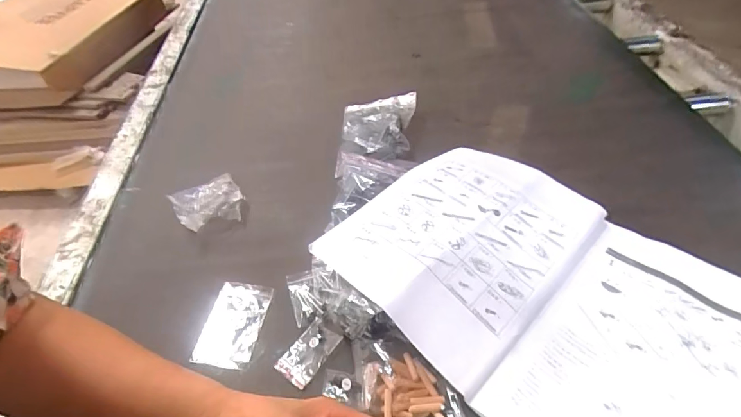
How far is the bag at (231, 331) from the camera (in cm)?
42.4
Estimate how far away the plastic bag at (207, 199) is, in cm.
52.6
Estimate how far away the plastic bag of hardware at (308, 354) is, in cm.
39.5
